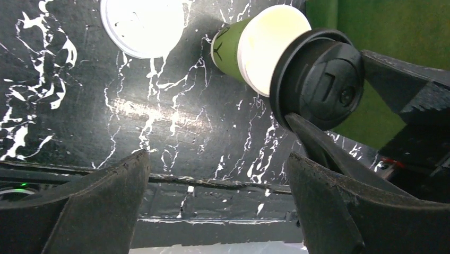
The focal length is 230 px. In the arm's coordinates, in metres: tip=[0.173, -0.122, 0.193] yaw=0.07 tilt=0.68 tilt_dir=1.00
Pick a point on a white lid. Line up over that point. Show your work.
White lid: pixel (143, 22)
Where the gripper would land: (159, 100)
Offset right in the image: about -0.014 m
Offset up in the image: about 0.093 m
Image right, in the arm's axes = (cos(yaw), sin(yaw)) = (cos(0.07), sin(0.07)) = (0.998, 0.070)
Image up, in the arm's axes = (-sin(yaw), cos(yaw)) = (-0.070, 0.998)
Move = offset right * image right + offset up * image up = -0.014 * (0.998, 0.070) + 0.093 * (-0.070, 0.998) = (-0.020, 0.092) m
New position = tip + move = (0.173, -0.122) + (-0.020, 0.092) = (0.153, -0.030) m
Distance to move = sqrt((-0.020)^2 + 0.092^2) = 0.094 m
Lined up already (within 0.02 m)? 0.094 >= 0.02, so no
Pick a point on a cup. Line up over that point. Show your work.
Cup: pixel (250, 43)
Where the gripper would land: (159, 100)
Offset right in the image: about 0.066 m
Offset up in the image: about 0.071 m
Image right, in the arm's axes = (cos(yaw), sin(yaw)) = (cos(0.07), sin(0.07)) = (0.998, 0.070)
Image up, in the arm's axes = (-sin(yaw), cos(yaw)) = (-0.070, 0.998)
Move = offset right * image right + offset up * image up = 0.066 * (0.998, 0.070) + 0.071 * (-0.070, 0.998) = (0.061, 0.075) m
New position = tip + move = (0.173, -0.122) + (0.061, 0.075) = (0.234, -0.047) m
Distance to move = sqrt(0.061^2 + 0.075^2) = 0.097 m
Lined up already (within 0.02 m)? 0.097 >= 0.02, so no
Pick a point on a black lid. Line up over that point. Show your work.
Black lid: pixel (318, 76)
Where the gripper would land: (159, 100)
Offset right in the image: about 0.083 m
Offset up in the image: about 0.046 m
Image right, in the arm's axes = (cos(yaw), sin(yaw)) = (cos(0.07), sin(0.07)) = (0.998, 0.070)
Image up, in the arm's axes = (-sin(yaw), cos(yaw)) = (-0.070, 0.998)
Move = offset right * image right + offset up * image up = 0.083 * (0.998, 0.070) + 0.046 * (-0.070, 0.998) = (0.080, 0.052) m
New position = tip + move = (0.173, -0.122) + (0.080, 0.052) = (0.253, -0.070) m
Distance to move = sqrt(0.080^2 + 0.052^2) = 0.095 m
Lined up already (within 0.02 m)? 0.095 >= 0.02, so no
